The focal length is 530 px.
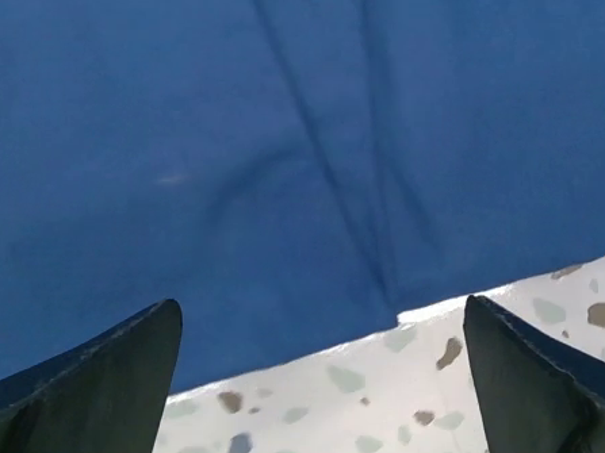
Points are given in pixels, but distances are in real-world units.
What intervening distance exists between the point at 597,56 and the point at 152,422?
27.1 cm

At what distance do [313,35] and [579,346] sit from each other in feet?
0.739

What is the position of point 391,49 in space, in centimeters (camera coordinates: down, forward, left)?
(-8.9, 25.9, -4.5)

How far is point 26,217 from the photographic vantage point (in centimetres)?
26.6

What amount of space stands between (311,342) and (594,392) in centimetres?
20.4

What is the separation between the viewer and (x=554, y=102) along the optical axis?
266 mm

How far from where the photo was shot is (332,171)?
0.872 feet

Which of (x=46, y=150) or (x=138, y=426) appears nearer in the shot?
(x=138, y=426)

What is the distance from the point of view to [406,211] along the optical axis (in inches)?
10.61

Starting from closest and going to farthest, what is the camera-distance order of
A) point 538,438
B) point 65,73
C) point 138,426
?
point 538,438, point 138,426, point 65,73

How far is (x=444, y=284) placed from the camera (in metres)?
0.274

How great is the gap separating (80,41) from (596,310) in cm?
30.5

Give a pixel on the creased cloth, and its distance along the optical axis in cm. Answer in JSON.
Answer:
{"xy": [318, 93], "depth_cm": 26.1}

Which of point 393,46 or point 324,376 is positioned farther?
point 324,376

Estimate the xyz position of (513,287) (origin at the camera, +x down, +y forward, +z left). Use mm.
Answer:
(34, 282, -117)

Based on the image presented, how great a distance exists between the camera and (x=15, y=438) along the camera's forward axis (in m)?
0.078

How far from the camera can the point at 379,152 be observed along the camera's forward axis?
0.871 feet

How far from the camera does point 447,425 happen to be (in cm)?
29.1
